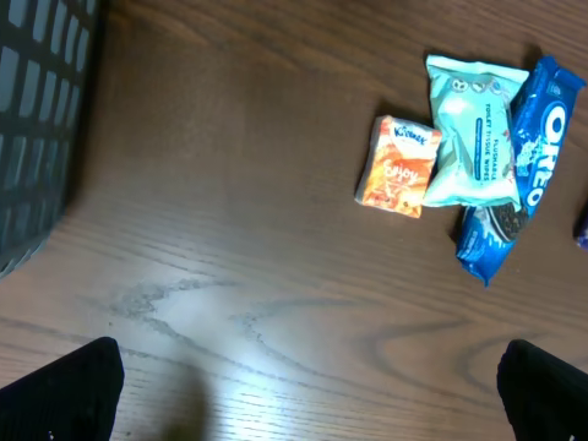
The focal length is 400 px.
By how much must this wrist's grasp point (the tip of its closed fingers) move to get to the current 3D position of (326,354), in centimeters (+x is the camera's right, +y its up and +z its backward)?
(2.7, -8.6, -25.9)

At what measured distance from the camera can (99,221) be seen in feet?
1.042

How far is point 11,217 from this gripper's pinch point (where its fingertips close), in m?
0.186

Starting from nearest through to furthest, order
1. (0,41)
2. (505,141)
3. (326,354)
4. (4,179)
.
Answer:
(0,41) < (4,179) < (505,141) < (326,354)

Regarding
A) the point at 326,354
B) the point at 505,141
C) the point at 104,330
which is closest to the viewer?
the point at 505,141

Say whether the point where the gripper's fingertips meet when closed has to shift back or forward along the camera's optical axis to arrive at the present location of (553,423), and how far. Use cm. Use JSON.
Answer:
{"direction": "back", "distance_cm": 1.9}

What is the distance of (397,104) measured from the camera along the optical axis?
1.096 ft

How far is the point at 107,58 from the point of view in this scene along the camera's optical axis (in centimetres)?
30.3

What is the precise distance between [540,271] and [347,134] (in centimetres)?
23.1

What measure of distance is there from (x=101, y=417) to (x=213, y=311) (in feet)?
0.810

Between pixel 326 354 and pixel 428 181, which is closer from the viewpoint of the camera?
pixel 428 181

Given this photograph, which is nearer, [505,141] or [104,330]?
[505,141]

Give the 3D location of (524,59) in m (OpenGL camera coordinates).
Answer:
(0.205, 0.143, -0.343)

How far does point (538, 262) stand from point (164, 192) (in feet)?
1.135

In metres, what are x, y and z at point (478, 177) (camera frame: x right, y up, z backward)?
(0.146, 0.034, -0.308)

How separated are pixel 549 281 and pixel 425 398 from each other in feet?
0.542

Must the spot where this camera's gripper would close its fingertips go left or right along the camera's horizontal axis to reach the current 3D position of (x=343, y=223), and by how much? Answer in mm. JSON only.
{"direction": "right", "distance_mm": 40}

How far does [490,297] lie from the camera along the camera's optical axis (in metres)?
0.368

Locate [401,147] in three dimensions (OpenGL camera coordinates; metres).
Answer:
(0.083, 0.057, -0.307)

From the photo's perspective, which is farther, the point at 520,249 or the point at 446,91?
the point at 520,249

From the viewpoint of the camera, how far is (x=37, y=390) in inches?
2.82

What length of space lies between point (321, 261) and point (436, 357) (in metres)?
0.147

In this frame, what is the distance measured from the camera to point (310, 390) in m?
0.357

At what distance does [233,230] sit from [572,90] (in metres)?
0.308

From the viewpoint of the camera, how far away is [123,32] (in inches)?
11.90

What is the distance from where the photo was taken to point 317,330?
1.151 ft

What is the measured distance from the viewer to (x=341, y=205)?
13.35 inches
